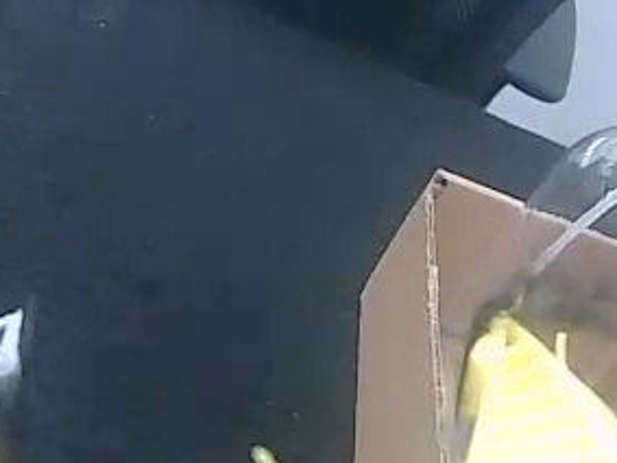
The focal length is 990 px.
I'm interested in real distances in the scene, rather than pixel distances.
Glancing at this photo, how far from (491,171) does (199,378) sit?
18.1 centimetres

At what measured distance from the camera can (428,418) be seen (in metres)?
0.224

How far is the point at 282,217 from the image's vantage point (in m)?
0.323

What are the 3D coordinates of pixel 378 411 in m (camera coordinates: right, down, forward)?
(0.017, 0.045, 0.261)

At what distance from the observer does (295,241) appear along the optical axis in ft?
1.042

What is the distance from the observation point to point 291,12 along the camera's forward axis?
0.592m

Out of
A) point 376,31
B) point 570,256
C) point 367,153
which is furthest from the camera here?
point 376,31

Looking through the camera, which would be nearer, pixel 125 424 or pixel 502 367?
pixel 502 367

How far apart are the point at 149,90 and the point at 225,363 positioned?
11.4cm

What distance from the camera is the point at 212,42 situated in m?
0.379

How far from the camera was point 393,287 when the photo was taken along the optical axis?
28.2 centimetres

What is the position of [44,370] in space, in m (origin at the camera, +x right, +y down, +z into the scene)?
(-0.065, 0.034, 0.240)

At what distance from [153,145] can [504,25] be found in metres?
0.318

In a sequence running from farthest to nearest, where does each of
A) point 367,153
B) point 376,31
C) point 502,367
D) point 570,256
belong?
point 376,31 → point 367,153 → point 570,256 → point 502,367

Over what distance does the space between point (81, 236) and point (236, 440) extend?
7.2cm

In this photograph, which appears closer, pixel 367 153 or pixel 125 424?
pixel 125 424

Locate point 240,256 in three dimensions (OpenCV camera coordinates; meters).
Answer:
(-0.020, 0.008, 0.302)

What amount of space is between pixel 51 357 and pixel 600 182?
13.4cm

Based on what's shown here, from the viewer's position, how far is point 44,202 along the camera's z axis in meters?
0.280

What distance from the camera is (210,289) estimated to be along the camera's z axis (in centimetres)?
28.6

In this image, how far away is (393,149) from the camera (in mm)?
380

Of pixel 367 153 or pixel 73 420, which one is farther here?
pixel 367 153

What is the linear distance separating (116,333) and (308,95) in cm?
15.5
